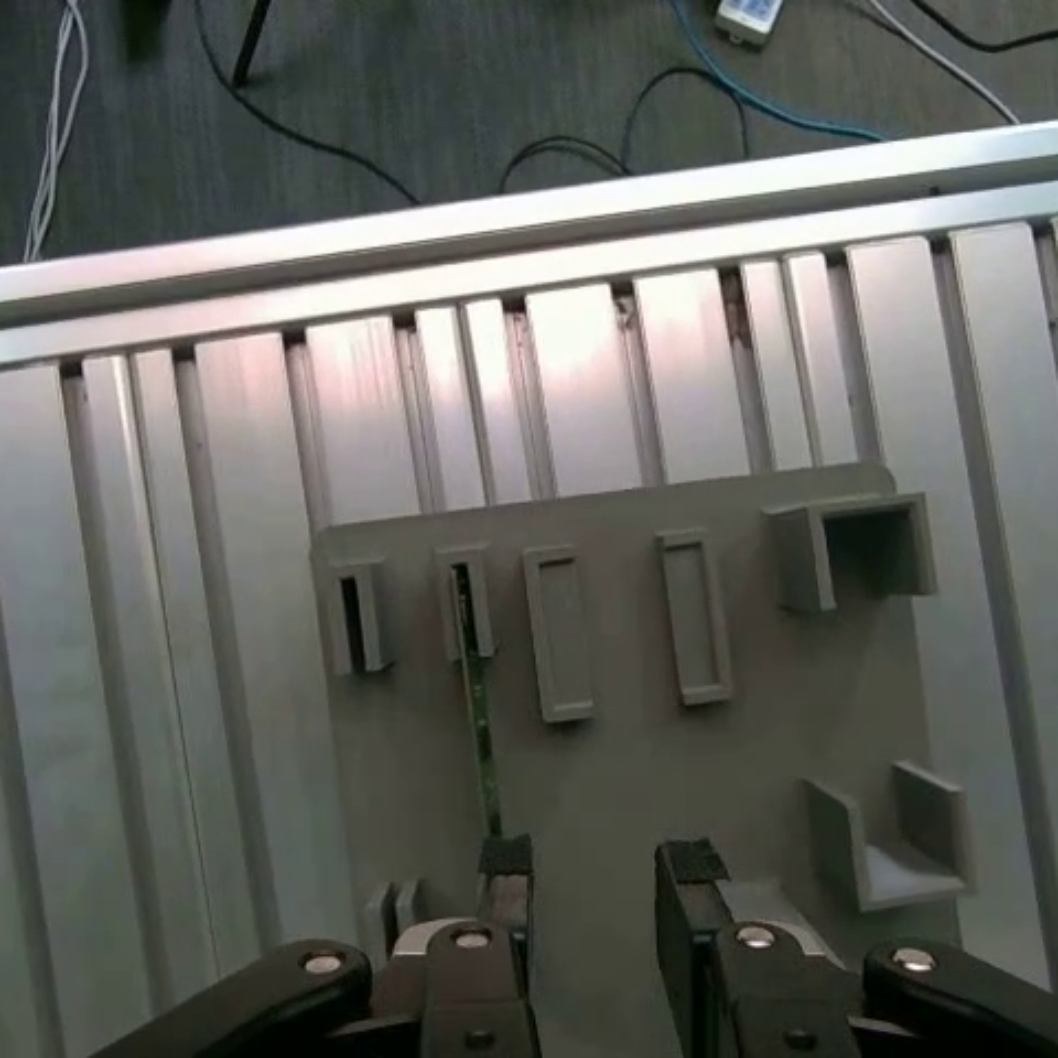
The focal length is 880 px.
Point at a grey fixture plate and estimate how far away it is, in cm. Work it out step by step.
Position in the image: (816, 699)
Endpoints: (346, 812), (927, 731)
Apparent size = √((927 - 346)² + (812 - 731)²) = 587 px
Real size ≈ 20.5 cm
Depth = focal length × real size / apparent size = 880 × 20.5 / 587 = 30.7 cm
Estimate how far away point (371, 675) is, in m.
0.30
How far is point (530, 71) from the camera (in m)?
1.16
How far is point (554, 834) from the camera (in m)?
0.30
